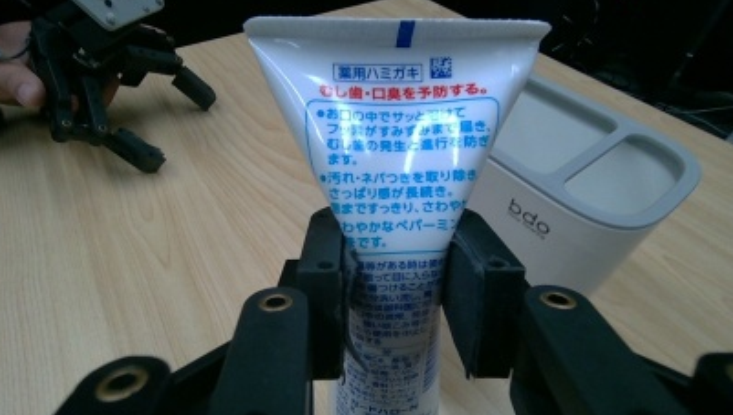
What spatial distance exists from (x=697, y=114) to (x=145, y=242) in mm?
2137

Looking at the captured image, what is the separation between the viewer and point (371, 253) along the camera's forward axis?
8.6 centimetres

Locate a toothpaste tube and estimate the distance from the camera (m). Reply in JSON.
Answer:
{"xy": [397, 172], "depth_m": 0.082}

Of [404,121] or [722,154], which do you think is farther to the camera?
[722,154]

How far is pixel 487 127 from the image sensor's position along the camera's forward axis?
0.082m

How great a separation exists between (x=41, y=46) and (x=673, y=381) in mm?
371

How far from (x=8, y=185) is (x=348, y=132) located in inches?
14.34

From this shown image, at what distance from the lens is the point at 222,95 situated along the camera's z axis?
407 millimetres

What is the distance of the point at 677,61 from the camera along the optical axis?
1635 millimetres

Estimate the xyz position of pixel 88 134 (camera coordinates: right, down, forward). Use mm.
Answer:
(-202, -53, 283)

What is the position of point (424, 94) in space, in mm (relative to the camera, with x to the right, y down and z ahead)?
(12, -23, 79)

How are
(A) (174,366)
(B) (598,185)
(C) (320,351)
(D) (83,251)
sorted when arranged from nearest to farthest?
(C) (320,351) → (B) (598,185) → (A) (174,366) → (D) (83,251)

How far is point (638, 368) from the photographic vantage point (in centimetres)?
5.4

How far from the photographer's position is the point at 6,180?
31.4 centimetres

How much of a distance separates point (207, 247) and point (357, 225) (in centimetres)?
22.0

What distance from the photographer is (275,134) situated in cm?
36.6

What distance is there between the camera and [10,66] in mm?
275

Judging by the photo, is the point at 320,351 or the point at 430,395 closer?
the point at 320,351
